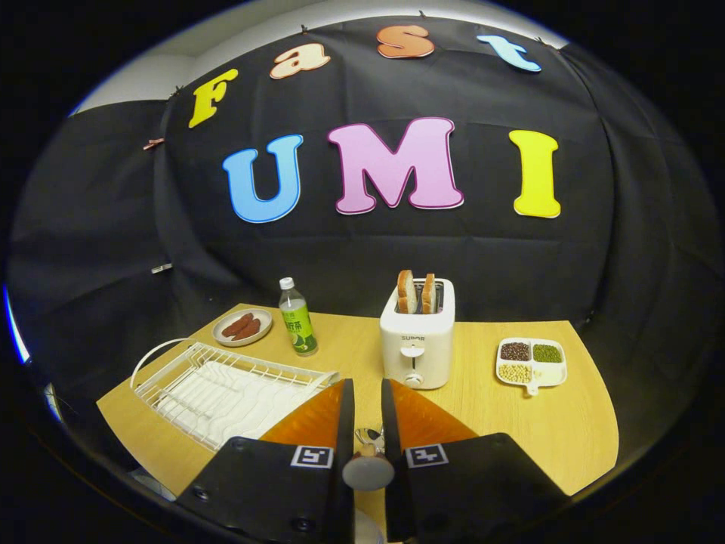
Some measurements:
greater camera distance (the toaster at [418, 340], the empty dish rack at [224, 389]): The empty dish rack.
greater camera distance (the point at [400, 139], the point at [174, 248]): The point at [174, 248].
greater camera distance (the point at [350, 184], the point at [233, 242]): The point at [233, 242].
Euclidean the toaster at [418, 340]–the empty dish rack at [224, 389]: 41.4 centimetres.
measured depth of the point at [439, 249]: 64.6 centimetres.
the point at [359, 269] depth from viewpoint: 71.8 centimetres.
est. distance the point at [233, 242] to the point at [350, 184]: 48.0 centimetres.
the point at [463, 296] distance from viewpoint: 67.5 centimetres.
